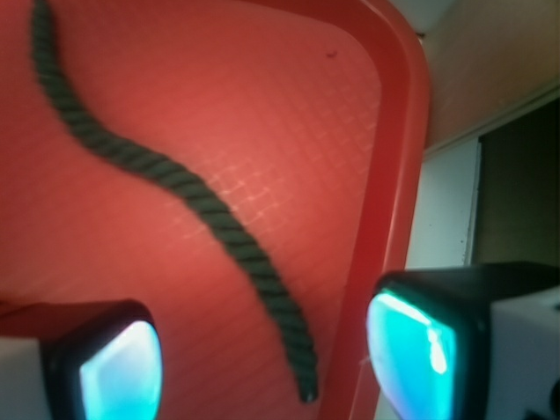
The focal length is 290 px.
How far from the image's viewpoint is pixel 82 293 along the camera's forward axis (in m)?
0.12

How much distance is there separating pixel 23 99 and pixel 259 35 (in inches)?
5.02

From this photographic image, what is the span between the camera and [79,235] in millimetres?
128

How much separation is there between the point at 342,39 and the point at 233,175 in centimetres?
10.2

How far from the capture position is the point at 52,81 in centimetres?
13.3

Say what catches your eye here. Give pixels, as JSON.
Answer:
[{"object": "rope", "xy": [175, 178]}]

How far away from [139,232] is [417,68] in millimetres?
163

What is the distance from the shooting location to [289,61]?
15.8 cm

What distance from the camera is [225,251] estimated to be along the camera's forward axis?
0.14 metres

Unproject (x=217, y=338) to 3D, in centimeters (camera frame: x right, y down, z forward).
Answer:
(-2.9, 6.0, 13.3)

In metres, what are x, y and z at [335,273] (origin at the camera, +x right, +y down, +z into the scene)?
(0.028, 0.032, 0.147)

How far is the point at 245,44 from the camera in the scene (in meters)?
0.15

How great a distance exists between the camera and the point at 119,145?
13.3 cm

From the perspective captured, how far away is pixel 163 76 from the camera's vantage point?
14.5 cm

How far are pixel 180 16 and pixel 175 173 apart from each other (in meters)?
0.09
